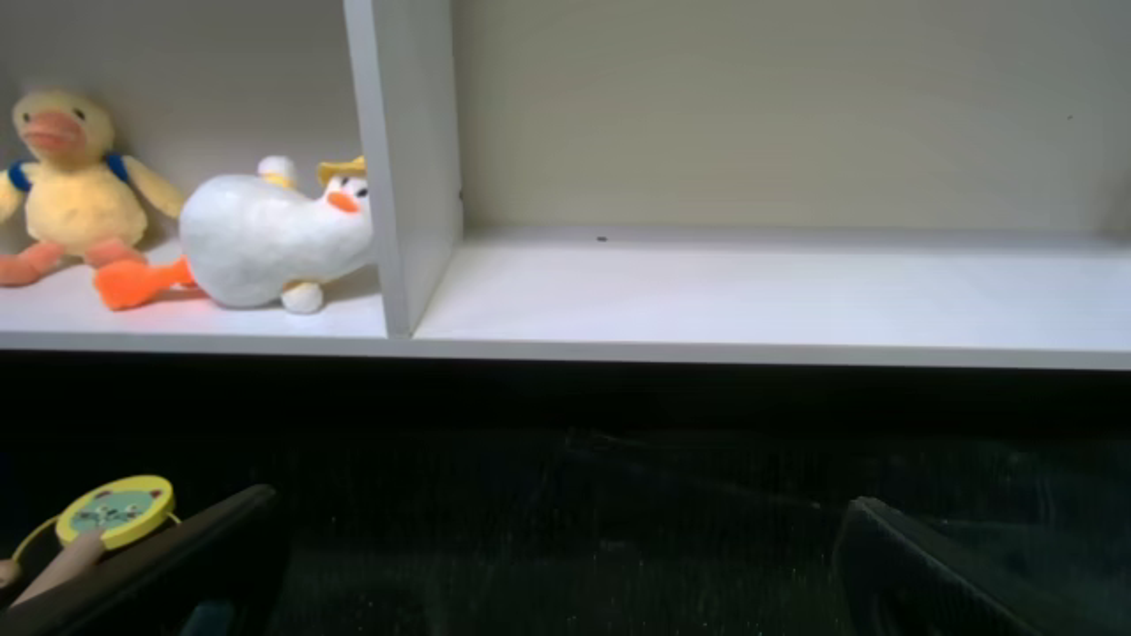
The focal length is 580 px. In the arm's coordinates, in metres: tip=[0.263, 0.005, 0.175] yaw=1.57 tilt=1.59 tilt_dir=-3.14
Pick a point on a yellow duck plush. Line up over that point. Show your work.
Yellow duck plush: pixel (89, 221)
Going straight down, the gripper lands: below the image
Offset right in the image ≈ -0.318 m
Offset up in the image ≈ 0.286 m
Image right, in the arm's axes = (cos(yaw), sin(yaw)) = (cos(1.57), sin(1.57)) = (0.001, 1.000)
Image up, in the arm's axes = (-sin(yaw), cos(yaw)) = (-1.000, 0.001)
Move = offset right * image right + offset up * image up = -0.318 * (0.001, 1.000) + 0.286 * (-1.000, 0.001) = (-0.286, -0.318) m
Goal = tip + move = (0.263, 0.005) + (-0.286, -0.318) = (-0.023, -0.313) m
Length of the move = sqrt((-0.286)^2 + (-0.318)^2) = 0.428 m
Already lined up (within 0.02 m)? 0.428 >= 0.02, so no
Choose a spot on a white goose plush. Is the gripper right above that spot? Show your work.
White goose plush: pixel (273, 241)
Going straight down, the gripper lands: below the image
Offset right in the image ≈ -0.165 m
Offset up in the image ≈ 0.226 m
Image right, in the arm's axes = (cos(yaw), sin(yaw)) = (cos(1.57), sin(1.57)) = (0.001, 1.000)
Image up, in the arm's axes = (-sin(yaw), cos(yaw)) = (-1.000, 0.001)
Move = offset right * image right + offset up * image up = -0.165 * (0.001, 1.000) + 0.226 * (-1.000, 0.001) = (-0.226, -0.165) m
Goal = tip + move = (0.263, 0.005) + (-0.226, -0.165) = (0.037, -0.160) m
Length of the move = sqrt((-0.226)^2 + (-0.165)^2) = 0.280 m
Lined up (within 0.02 m)? 0.280 >= 0.02, so no
